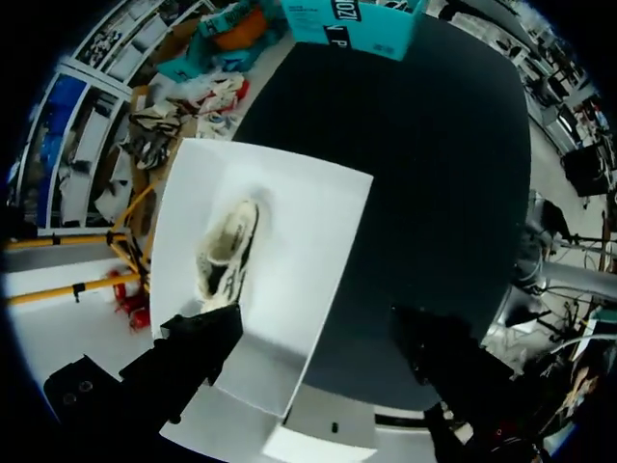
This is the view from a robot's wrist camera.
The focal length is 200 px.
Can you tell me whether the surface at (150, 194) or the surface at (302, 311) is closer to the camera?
surface at (302, 311)
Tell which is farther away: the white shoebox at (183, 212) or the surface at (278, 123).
surface at (278, 123)
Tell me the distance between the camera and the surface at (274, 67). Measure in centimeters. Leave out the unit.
115.5
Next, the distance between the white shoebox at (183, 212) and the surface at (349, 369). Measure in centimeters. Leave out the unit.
44.1
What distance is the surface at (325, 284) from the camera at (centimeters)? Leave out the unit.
34.7
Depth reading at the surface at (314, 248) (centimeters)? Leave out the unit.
34.9
